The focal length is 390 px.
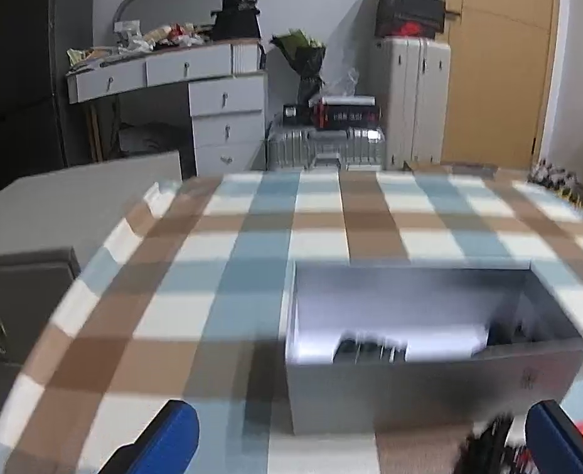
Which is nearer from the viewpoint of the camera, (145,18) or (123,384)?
(123,384)

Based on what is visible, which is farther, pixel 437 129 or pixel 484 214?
pixel 437 129

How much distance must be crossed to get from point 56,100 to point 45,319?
1.638 meters

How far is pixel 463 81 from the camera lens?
202.4 cm

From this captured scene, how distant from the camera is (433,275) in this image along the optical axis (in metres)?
0.262

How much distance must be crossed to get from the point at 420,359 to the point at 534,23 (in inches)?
101.79

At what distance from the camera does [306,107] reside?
1.616 meters

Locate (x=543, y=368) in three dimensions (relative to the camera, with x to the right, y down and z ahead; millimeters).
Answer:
(142, 72, 176)

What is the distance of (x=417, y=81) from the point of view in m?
1.562

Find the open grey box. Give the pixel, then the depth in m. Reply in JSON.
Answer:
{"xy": [424, 382], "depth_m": 0.183}

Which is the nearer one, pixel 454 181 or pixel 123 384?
pixel 123 384

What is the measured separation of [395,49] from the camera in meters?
1.498

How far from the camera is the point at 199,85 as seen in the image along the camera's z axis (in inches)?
63.06

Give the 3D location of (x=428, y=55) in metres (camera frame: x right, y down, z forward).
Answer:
(0.561, -0.826, 1.503)

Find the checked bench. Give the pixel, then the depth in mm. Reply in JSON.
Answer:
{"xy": [299, 219], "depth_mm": 487}

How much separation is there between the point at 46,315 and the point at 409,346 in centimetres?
40.7

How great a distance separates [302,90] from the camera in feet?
6.340

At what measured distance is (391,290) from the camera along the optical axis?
268 millimetres

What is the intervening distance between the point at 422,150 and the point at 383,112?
256 millimetres
